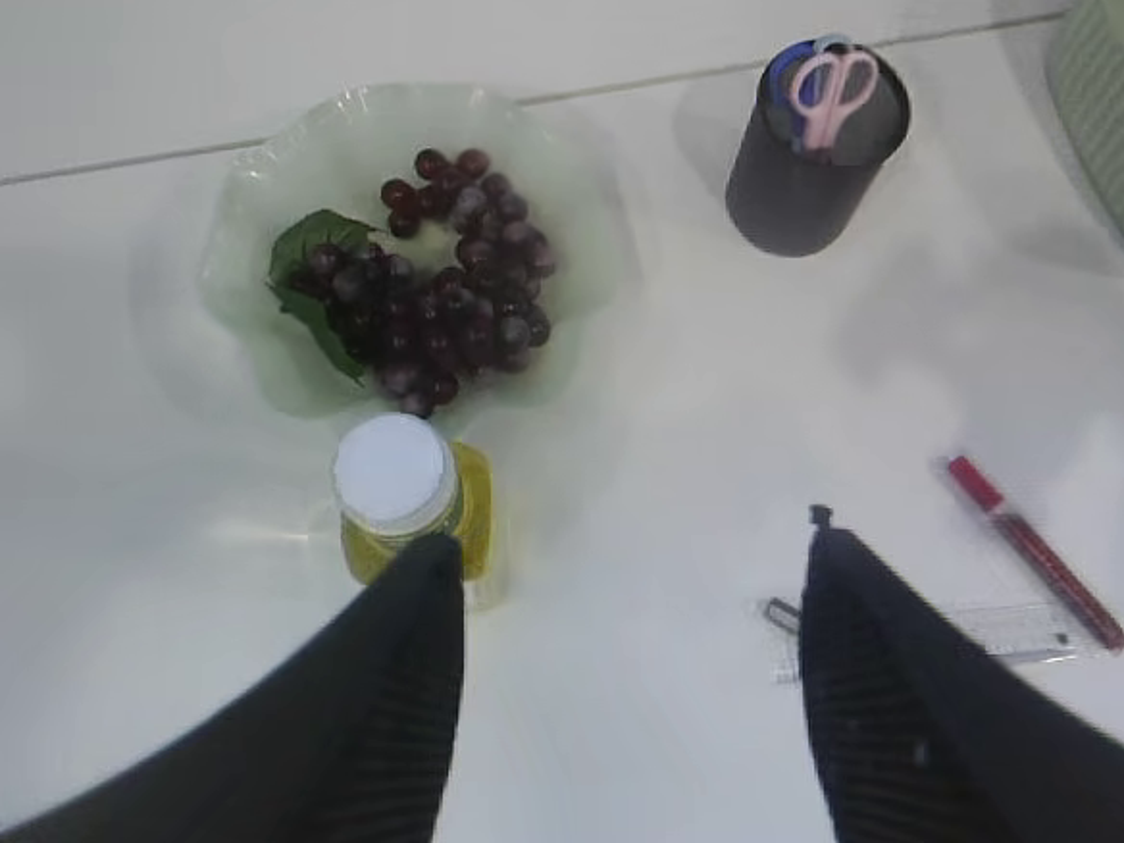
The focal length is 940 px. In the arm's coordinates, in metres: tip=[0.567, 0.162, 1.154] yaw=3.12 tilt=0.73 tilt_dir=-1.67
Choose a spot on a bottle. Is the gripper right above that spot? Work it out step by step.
Bottle: pixel (407, 485)
Going straight down, the gripper lands at: (567, 679)
Offset right in the image ≈ -0.060 m
Offset up in the image ≈ 0.056 m
Image right, in the arm's axes = (cos(yaw), sin(yaw)) = (cos(3.12), sin(3.12)) = (-1.000, 0.022)
Image up, in the arm's axes = (-sin(yaw), cos(yaw)) = (-0.022, -1.000)
Move = offset right * image right + offset up * image up = -0.060 * (-1.000, 0.022) + 0.056 * (-0.022, -1.000) = (0.059, -0.057) m
Target = tip + move = (0.567, 0.162) + (0.059, -0.057) = (0.626, 0.105) m
Distance to move = sqrt(0.059^2 + (-0.057)^2) = 0.082 m
Lined up (within 0.02 m)? 0.082 >= 0.02, so no
